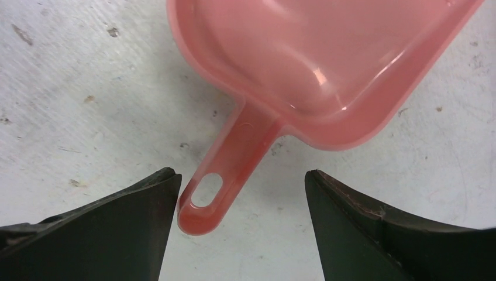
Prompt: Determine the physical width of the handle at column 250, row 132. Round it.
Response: Close to 3 centimetres.

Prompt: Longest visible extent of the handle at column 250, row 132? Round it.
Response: It's about 8 centimetres long.

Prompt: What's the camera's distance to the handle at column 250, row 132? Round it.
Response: The depth is 14 centimetres.

